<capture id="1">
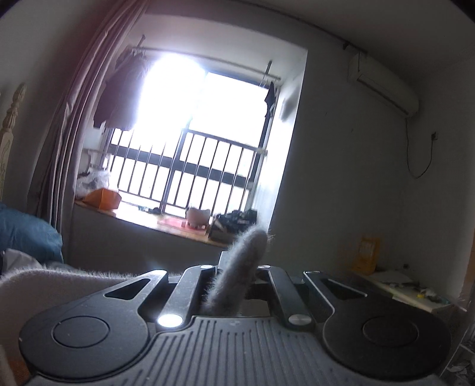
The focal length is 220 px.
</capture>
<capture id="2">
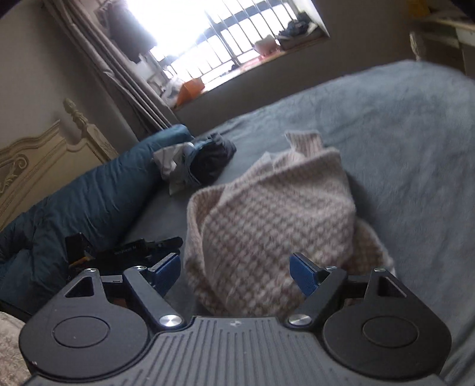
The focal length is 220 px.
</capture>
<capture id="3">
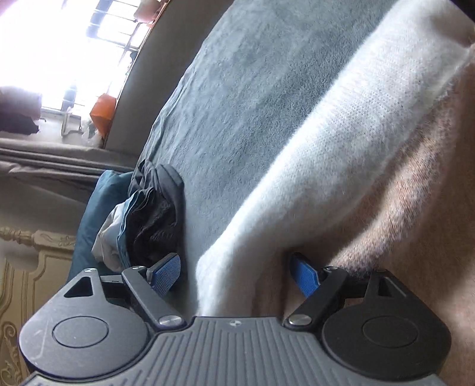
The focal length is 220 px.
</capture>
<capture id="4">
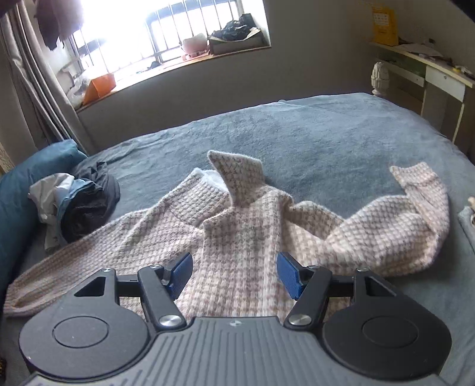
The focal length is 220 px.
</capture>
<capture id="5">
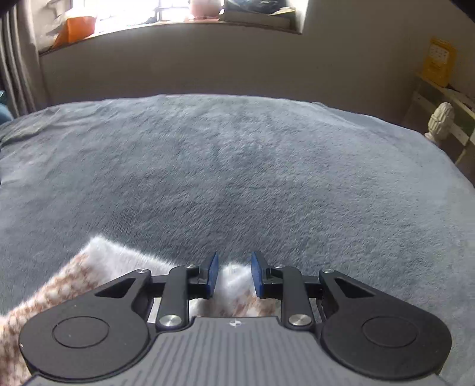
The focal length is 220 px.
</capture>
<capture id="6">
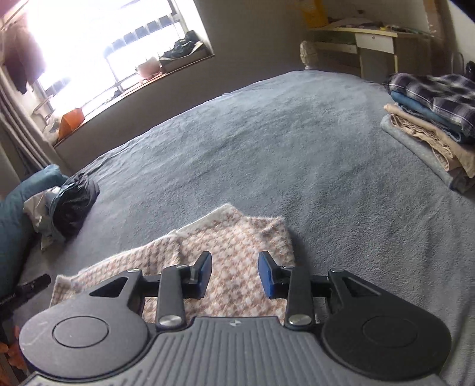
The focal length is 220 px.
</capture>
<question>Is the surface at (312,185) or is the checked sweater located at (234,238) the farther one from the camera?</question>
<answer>The surface at (312,185)</answer>
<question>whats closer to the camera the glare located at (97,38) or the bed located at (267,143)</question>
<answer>The bed</answer>
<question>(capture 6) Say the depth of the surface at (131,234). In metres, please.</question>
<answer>0.41 m</answer>
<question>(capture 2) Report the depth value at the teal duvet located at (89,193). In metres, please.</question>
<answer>0.79 m</answer>
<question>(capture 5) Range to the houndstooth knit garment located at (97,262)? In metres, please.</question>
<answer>0.13 m</answer>
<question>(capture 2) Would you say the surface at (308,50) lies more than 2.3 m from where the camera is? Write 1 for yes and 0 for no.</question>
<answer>0</answer>
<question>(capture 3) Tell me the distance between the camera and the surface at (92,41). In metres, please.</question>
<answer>1.14 m</answer>
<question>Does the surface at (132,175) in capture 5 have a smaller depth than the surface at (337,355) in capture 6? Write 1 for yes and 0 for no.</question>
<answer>0</answer>
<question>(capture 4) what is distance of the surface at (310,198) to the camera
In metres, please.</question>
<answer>0.40 m</answer>
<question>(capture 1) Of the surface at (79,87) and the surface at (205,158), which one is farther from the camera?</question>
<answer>The surface at (205,158)</answer>
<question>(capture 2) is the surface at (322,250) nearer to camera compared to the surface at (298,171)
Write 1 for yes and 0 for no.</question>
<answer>1</answer>
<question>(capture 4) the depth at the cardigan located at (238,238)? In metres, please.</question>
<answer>0.33 m</answer>
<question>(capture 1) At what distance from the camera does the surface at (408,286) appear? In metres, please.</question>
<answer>1.07 m</answer>
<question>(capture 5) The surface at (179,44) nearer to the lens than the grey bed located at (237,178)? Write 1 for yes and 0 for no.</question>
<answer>0</answer>
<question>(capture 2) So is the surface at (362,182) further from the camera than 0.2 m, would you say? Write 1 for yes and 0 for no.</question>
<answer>1</answer>
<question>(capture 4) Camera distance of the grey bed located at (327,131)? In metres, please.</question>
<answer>0.54 m</answer>
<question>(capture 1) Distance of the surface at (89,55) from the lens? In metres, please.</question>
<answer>1.00 m</answer>
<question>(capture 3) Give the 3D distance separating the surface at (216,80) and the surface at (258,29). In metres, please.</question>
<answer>0.12 m</answer>
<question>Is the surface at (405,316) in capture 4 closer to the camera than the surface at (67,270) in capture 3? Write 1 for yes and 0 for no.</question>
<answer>1</answer>
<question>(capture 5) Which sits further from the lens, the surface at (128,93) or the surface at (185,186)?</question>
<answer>The surface at (128,93)</answer>
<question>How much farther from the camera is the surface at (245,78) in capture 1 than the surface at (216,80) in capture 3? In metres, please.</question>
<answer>1.71 m</answer>
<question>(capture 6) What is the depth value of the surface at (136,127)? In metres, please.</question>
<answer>1.42 m</answer>
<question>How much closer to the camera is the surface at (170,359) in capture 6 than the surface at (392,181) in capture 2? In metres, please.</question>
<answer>0.30 m</answer>
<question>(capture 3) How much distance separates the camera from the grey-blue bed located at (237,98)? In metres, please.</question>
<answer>0.28 m</answer>
